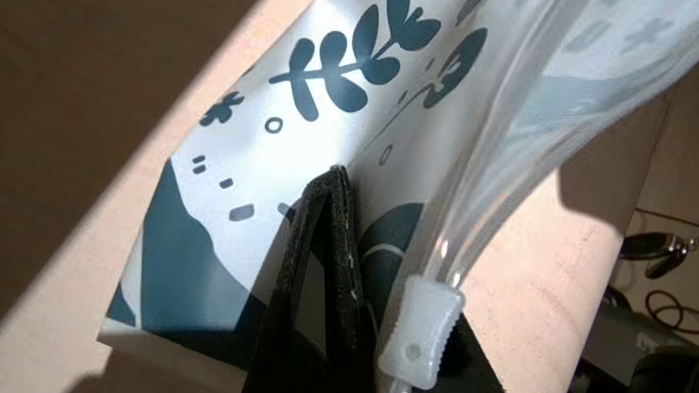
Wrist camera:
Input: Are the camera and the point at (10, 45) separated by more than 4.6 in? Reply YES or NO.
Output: YES
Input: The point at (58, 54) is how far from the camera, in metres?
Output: 0.223 m.
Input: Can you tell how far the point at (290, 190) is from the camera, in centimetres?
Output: 13.2 cm, roughly.
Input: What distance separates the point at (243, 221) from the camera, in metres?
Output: 0.131 m or so.
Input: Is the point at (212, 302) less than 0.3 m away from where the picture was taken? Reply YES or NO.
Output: YES
